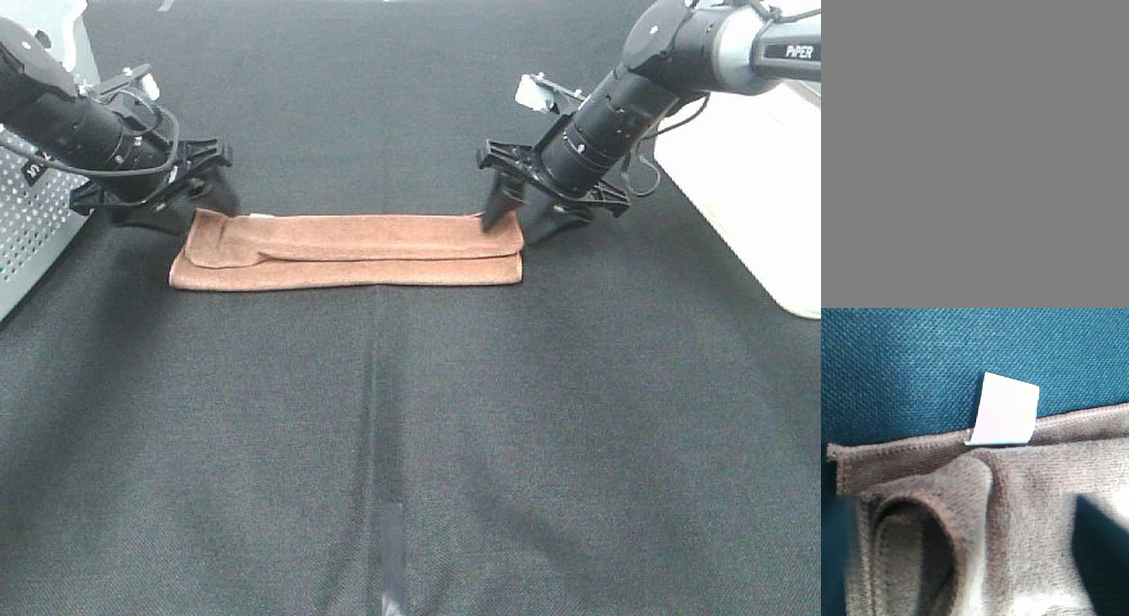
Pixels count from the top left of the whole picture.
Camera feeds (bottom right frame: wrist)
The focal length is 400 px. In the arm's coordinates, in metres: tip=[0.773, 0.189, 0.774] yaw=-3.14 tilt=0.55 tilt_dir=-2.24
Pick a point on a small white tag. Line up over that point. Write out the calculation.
Small white tag: pixel (1003, 411)
Spot straight below the gripper: (918, 501)
Error right in the picture ≈ 0.039 m
Error up in the picture ≈ 0.039 m
Picture right, in the arm's axes = (cos(yaw), sin(yaw)) = (cos(-3.14), sin(-3.14)) = (-1.000, -0.002)
Picture up, in the arm's axes = (-sin(yaw), cos(yaw)) = (0.002, -1.000)
Move = error right · picture right + error up · picture up = 0.039 · (-1.000, -0.002) + 0.039 · (0.002, -1.000) = (-0.039, -0.039) m
New position = tip + move = (0.773, 0.189) + (-0.039, -0.039) = (0.734, 0.150) m
Length of the move = √((-0.039)² + (-0.039)²) = 0.055 m
Lined up already (within 0.02 m)? 0.055 ≥ 0.02, so no
